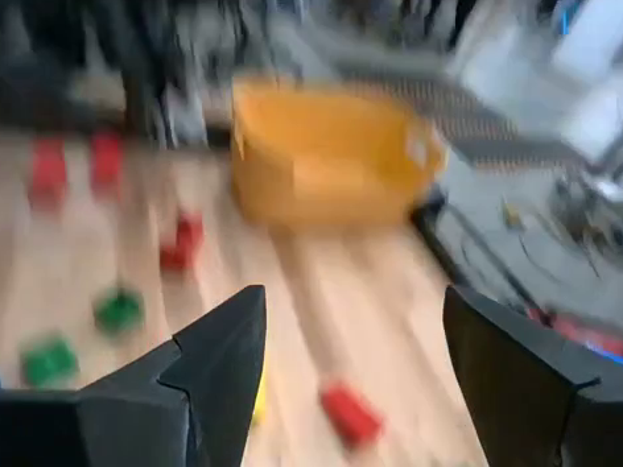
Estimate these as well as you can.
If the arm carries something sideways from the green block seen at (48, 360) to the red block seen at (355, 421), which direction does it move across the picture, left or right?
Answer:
Right
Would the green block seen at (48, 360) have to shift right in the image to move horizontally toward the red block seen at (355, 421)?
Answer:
Yes
